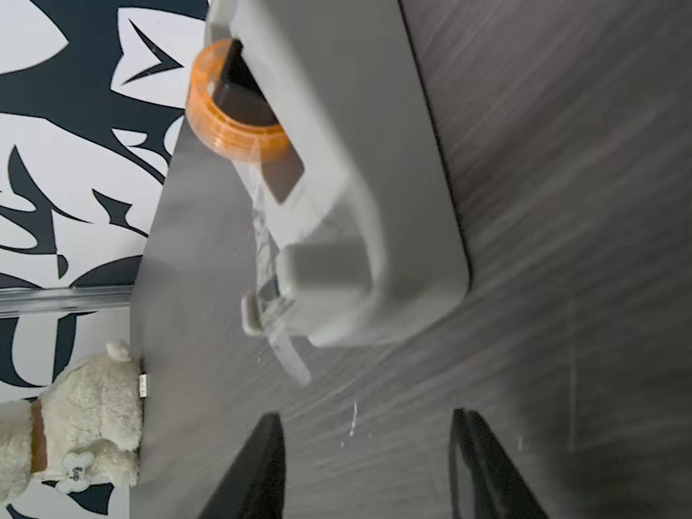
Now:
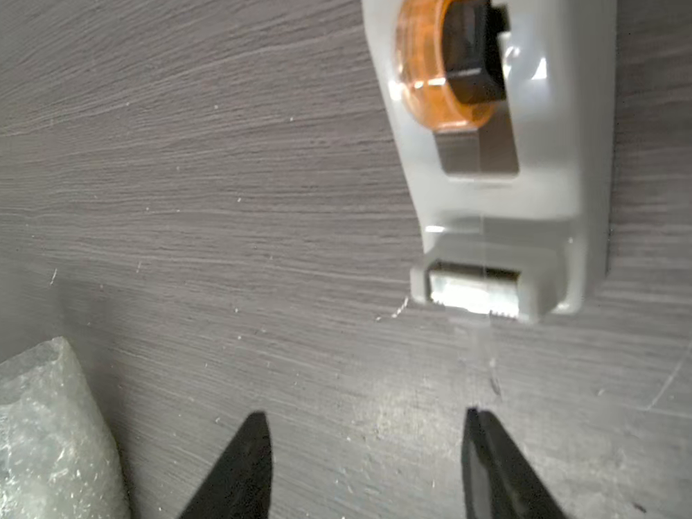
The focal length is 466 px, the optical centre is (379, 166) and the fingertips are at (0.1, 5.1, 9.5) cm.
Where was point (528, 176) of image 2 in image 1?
[312, 172]
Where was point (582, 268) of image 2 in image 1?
[380, 234]
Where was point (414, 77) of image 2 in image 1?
[212, 127]
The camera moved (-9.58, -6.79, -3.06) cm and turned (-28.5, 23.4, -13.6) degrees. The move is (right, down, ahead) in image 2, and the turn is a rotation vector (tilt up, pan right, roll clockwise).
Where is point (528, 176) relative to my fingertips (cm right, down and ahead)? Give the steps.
Match in image 1: (312, 172)
Lens distortion: small
With the camera's turn undone = (312, 172) rotated by (28.5, -23.4, 13.6) degrees = (95, -155)
Parallax in x = 95 - 528 = -433 px
Pixels from centre = 95 - 379 = -284 px
Depth = (focal length * move right - pixels from centre * move ahead) / parallax = (466 * (-9.58) - (-284) * (-3.06)) / (-433) = (-4464.28 - 869.04) / (-433) = -5333.32 / (-433) = 12.3 cm
Right of the camera = (x - centre x) * depth / focal length = (528 - 379) * 12.3 / 466 = 3.9 cm
Down from the camera = (y - centre y) * depth / focal length = (176 - 166) * 12.3 / 466 = 0.3 cm
Offset = (right, down, depth) - fingertips = (3.9, 0.3, 12.3) - (0.1, 5.1, 9.5) = (3.8, -4.8, 2.8) cm
Would the fingertips close on that exact spot? no
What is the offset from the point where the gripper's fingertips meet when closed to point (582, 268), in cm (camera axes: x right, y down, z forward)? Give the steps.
Match in image 1: (380, 234)
Lens distortion: small
With the camera's turn undone = (380, 234) rotated by (28.5, -23.4, 13.6) degrees = (182, -40)
Parallax in x = 182 - 582 = -400 px
Pixels from centre = 182 - 379 = -197 px
Depth = (focal length * move right - pixels from centre * move ahead) / parallax = (466 * (-9.58) - (-197) * (-3.06)) / (-400) = (-4464.28 - 602.82) / (-400) = -5067.1 / (-400) = 12.7 cm
Right of the camera ≈ 5.6 cm
Down from the camera ≈ 2.6 cm
Offset = (right, down, depth) - fingertips = (5.6, 2.6, 12.7) - (0.1, 5.1, 9.5) = (5.5, -2.5, 3.2) cm
Would the fingertips close on that exact spot? no
